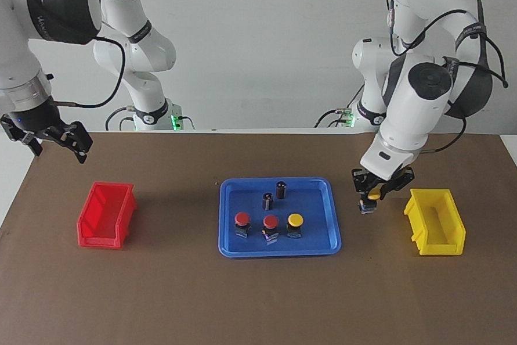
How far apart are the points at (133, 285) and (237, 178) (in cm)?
42.4
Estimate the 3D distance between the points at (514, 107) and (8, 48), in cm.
235.7
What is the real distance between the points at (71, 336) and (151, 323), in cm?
18.7
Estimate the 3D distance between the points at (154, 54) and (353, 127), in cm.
75.9
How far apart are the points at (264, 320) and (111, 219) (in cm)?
51.6
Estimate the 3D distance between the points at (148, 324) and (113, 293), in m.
0.129
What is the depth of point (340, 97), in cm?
189.9
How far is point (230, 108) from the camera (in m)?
1.939
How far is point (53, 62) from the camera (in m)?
1.673
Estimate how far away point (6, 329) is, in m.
0.845
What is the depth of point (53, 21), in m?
0.519
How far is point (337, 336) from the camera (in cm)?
85.1
